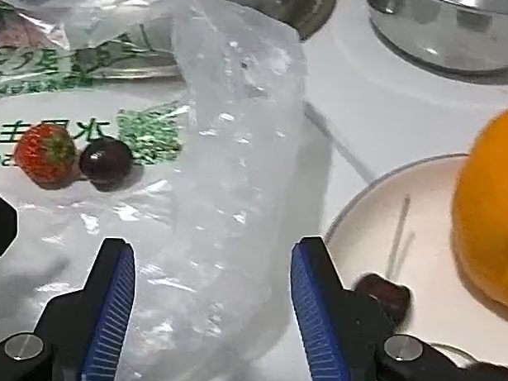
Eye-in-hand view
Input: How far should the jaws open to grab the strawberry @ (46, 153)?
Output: about 3.6 cm
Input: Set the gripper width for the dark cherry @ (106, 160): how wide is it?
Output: about 2.8 cm
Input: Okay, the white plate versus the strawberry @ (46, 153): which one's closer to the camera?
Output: the white plate
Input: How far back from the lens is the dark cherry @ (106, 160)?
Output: about 26.7 cm
